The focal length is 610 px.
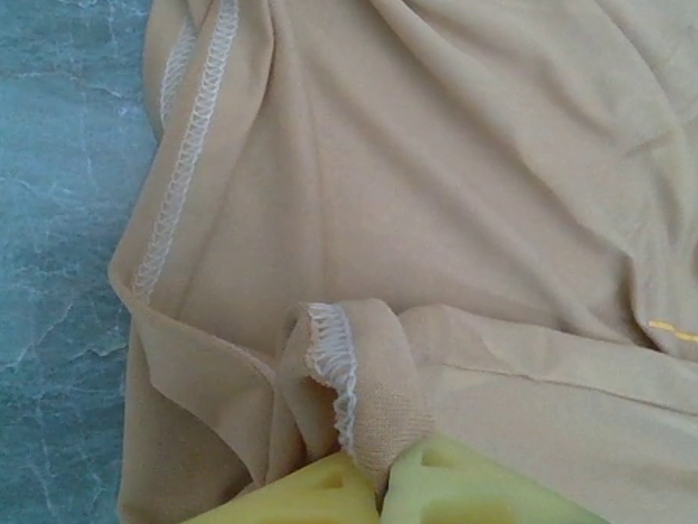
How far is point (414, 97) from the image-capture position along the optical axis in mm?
201

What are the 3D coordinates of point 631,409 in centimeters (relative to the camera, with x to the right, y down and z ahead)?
(10.4, 5.4, 22.2)

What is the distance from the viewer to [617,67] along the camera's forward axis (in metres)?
0.23

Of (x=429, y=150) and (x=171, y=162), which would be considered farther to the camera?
(x=429, y=150)

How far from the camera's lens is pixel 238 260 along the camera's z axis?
17.9 cm

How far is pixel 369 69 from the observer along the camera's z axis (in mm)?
197

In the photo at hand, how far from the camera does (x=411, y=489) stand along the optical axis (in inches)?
2.91

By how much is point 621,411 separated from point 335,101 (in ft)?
0.49

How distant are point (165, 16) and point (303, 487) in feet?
0.47

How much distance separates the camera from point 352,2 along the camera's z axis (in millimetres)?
195

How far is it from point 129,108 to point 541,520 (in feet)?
0.50

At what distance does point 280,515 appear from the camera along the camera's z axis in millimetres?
73

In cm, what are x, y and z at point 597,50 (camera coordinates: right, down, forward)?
(9.4, -8.0, 22.3)

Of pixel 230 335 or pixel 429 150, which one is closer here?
pixel 230 335

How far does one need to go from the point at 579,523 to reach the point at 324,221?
0.14 meters

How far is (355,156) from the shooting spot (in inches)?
7.68

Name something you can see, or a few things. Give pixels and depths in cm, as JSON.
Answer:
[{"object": "stitched hem", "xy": [201, 67], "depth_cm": 16.8}]

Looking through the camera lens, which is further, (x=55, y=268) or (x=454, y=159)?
(x=454, y=159)
